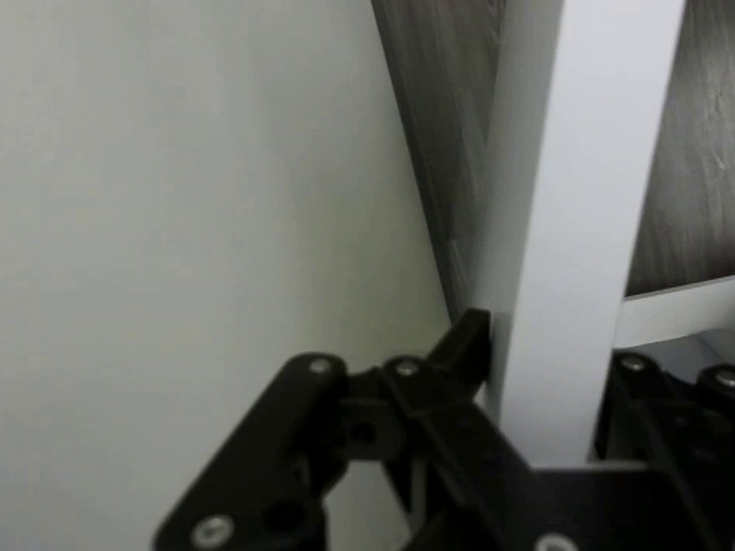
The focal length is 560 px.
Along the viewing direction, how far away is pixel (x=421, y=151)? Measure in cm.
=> I'd estimate 96.8 cm.
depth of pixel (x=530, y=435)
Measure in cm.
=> It's roughly 9.3 cm from the lens.
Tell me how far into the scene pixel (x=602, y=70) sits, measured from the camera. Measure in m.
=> It's roughly 0.099 m from the lens.
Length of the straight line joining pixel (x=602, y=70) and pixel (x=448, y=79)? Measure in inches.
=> I'd say 34.9 in.
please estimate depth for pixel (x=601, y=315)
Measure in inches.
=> It's 4.4 in away.
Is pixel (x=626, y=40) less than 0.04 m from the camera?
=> nope
